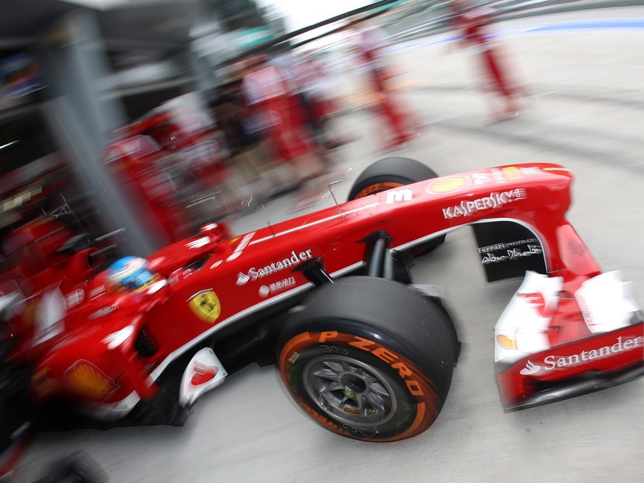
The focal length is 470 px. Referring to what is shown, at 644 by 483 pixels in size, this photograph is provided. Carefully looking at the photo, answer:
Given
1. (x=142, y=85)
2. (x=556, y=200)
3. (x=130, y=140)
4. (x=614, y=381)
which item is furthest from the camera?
(x=142, y=85)

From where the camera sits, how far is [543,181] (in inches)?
89.3

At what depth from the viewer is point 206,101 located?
291 inches

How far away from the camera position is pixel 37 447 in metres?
2.94

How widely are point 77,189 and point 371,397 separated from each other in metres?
4.13

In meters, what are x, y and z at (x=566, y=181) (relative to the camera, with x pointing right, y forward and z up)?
(1.16, 2.26, 0.28)

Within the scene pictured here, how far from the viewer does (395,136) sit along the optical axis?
20.4 feet

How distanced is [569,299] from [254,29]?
15671 millimetres

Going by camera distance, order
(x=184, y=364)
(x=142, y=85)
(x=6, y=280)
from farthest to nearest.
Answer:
1. (x=142, y=85)
2. (x=6, y=280)
3. (x=184, y=364)

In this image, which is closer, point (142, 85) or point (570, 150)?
point (570, 150)

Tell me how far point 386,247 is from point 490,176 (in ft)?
2.12

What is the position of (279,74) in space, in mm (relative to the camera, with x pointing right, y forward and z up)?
(-478, 5297, 1862)

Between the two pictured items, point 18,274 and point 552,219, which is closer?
point 552,219

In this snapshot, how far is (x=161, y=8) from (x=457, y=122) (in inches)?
191

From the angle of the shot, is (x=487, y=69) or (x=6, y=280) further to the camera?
(x=487, y=69)

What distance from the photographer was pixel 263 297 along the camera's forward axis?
2602 mm

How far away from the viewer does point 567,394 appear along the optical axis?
1826mm

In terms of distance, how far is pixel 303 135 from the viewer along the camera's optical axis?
5.90m

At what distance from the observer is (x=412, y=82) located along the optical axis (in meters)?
10.6

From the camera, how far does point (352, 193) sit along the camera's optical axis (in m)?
3.33

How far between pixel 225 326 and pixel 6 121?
299 cm

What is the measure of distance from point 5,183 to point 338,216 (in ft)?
14.8

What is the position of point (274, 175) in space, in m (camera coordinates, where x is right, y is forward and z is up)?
(-0.63, 6.29, 0.88)
